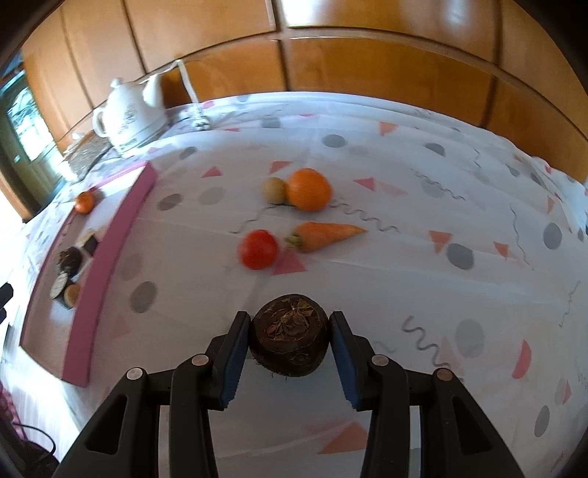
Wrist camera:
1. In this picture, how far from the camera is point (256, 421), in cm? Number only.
10.7
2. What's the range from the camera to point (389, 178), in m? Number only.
0.216
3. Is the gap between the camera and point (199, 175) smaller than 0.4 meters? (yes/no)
yes
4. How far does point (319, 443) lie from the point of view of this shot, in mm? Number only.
96
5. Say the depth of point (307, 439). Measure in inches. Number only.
3.9
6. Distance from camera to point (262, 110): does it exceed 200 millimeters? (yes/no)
yes
